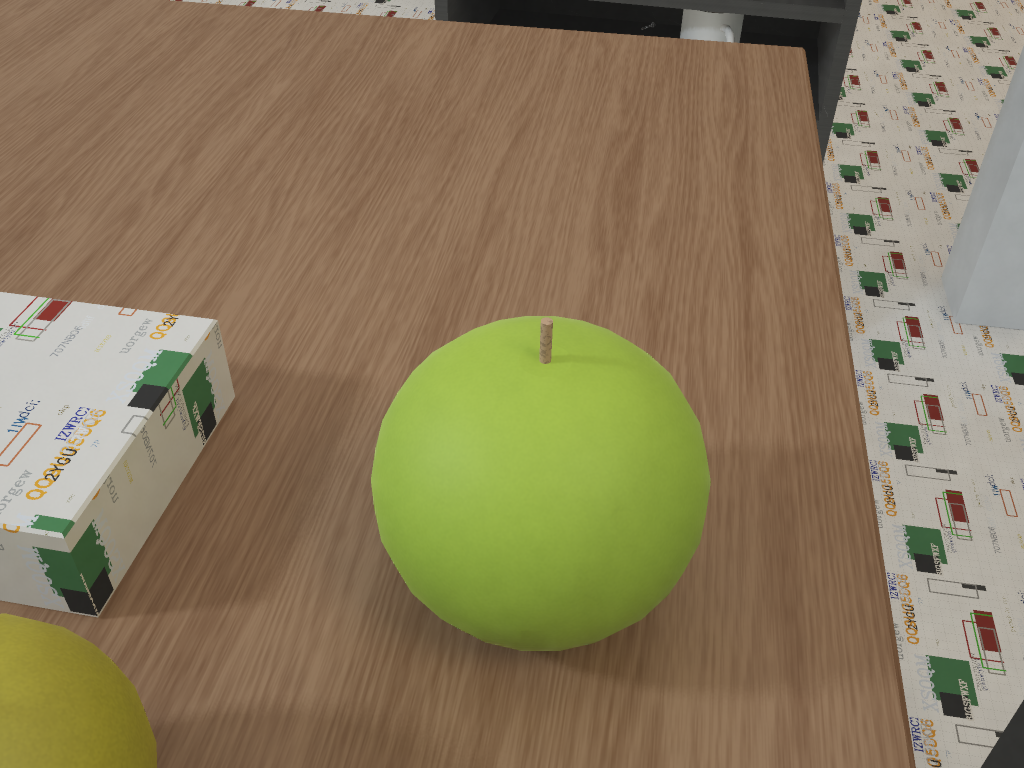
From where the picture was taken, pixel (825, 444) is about 291 mm away.
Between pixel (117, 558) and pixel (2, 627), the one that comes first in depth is pixel (2, 627).
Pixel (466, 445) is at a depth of 195 mm.
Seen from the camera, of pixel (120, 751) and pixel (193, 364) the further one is pixel (193, 364).
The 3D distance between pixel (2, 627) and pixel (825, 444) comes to 219 mm.
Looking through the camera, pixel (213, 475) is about 278 mm away.
